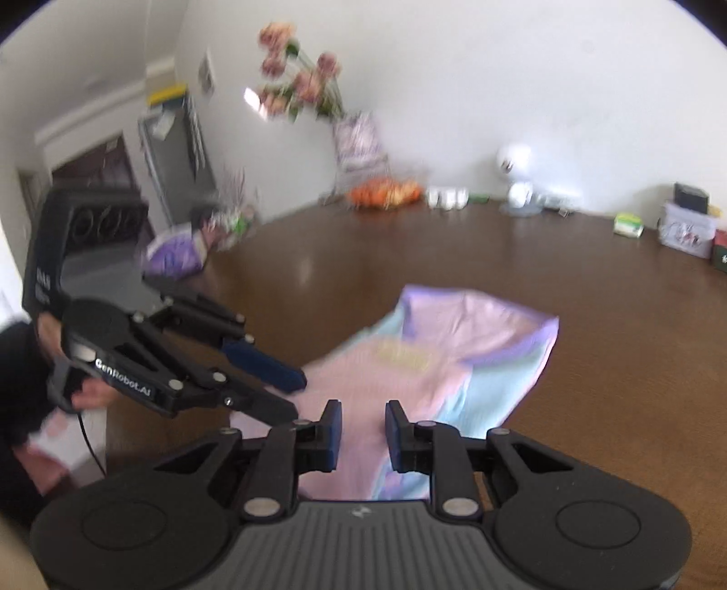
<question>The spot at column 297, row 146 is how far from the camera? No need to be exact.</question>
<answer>It's 128 centimeters away.</answer>
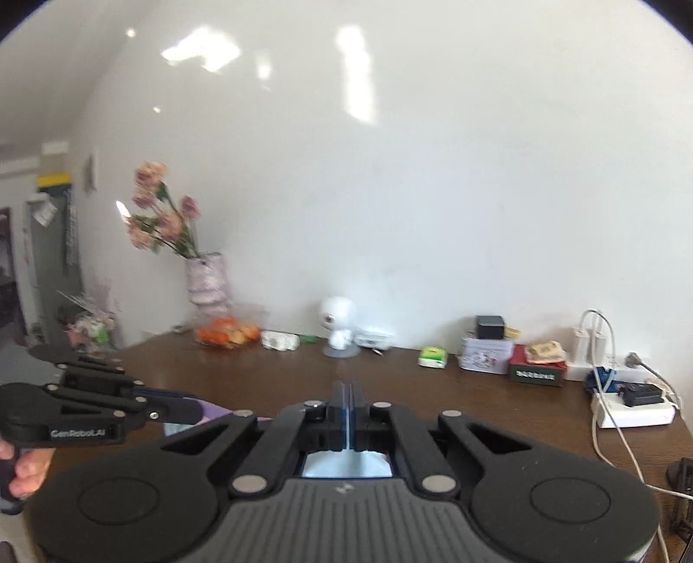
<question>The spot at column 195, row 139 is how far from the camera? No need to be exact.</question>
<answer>It's 91 centimeters away.</answer>
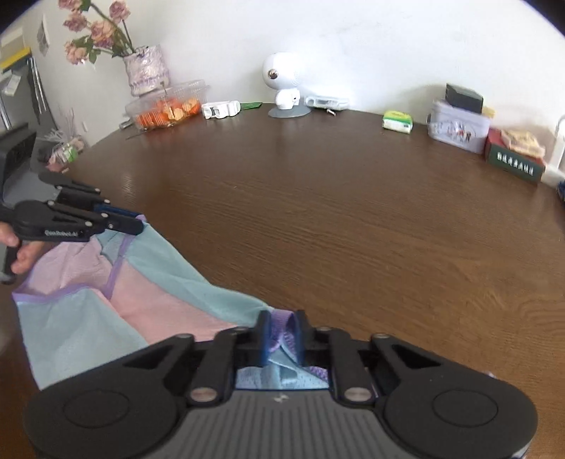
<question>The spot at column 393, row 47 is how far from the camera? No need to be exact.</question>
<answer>It's 32 centimeters away.</answer>
